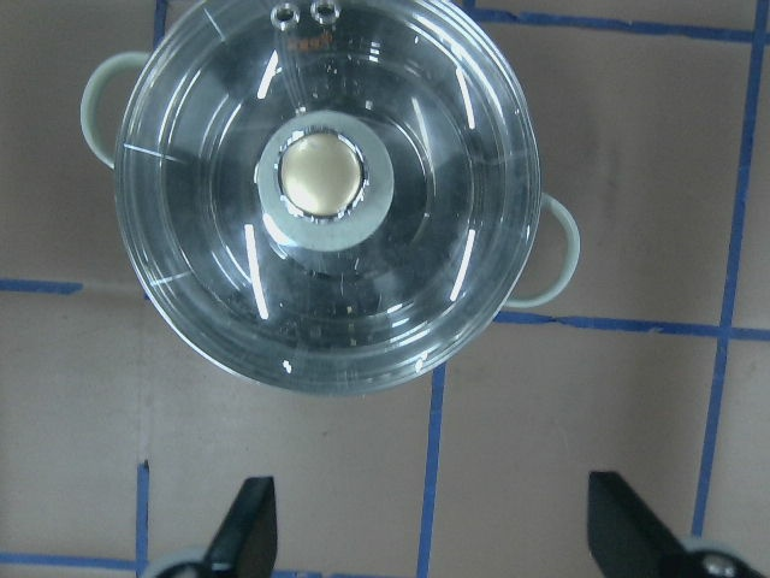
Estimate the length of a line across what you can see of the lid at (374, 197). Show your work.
True size ~ 24.5 cm
Edge pixels: (117, 197), (539, 197)
Apparent size = 539 - 117 = 422 px
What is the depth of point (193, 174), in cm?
36.6
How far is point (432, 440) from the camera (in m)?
0.480
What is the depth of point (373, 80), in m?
0.387
